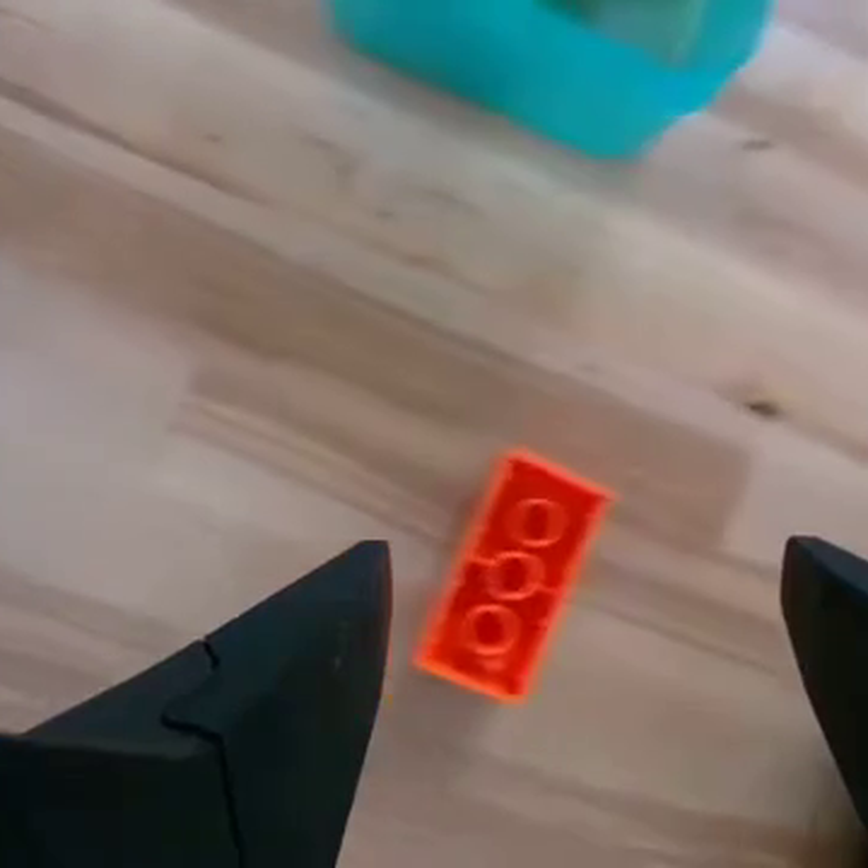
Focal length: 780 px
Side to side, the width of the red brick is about 3.4 centimeters.
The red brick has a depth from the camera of 21.9 centimeters.
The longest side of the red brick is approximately 6.6 centimeters.
